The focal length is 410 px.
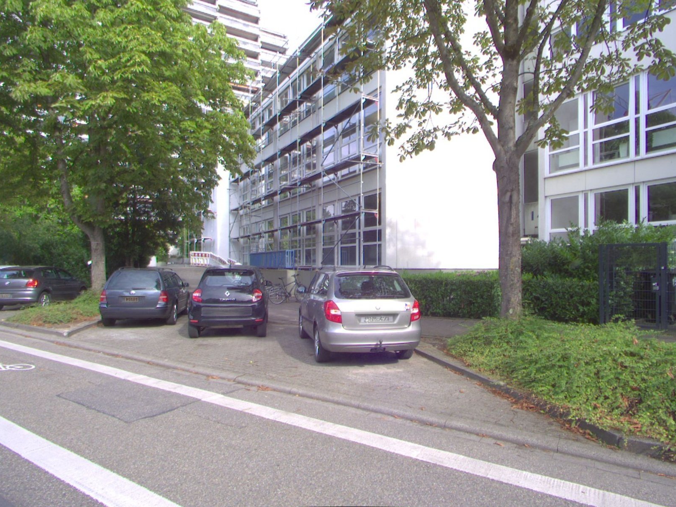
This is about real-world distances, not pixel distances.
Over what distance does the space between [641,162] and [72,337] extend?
17.6m

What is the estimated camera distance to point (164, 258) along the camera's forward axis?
44.2 meters

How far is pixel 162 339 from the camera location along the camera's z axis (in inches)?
342

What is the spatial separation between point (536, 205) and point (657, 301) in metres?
8.77

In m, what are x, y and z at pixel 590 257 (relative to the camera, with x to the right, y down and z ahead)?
(6.57, 0.11, 10.62)

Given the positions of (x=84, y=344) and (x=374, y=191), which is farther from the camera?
(x=374, y=191)

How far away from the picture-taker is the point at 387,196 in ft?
50.3

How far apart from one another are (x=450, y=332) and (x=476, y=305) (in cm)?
310

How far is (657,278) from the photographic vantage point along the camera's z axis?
1026cm

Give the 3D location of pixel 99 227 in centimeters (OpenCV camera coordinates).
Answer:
(-809, -83, 1432)

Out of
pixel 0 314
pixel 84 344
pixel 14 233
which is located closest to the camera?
pixel 84 344

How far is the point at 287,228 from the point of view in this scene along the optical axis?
22.4 meters

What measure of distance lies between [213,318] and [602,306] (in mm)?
8739

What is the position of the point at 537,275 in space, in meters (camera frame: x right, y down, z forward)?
(5.42, 0.57, 11.11)

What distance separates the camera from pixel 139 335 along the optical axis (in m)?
9.26

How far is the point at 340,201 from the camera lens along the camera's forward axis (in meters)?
18.5

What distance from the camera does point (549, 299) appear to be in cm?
1005

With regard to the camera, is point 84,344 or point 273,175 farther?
point 273,175

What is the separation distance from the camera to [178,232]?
22.4m

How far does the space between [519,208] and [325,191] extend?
1345 cm

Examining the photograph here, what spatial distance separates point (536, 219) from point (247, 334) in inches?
575

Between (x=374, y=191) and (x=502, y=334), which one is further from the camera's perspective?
(x=374, y=191)

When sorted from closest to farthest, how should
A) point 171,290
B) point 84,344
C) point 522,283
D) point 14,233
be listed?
point 522,283 < point 84,344 < point 171,290 < point 14,233
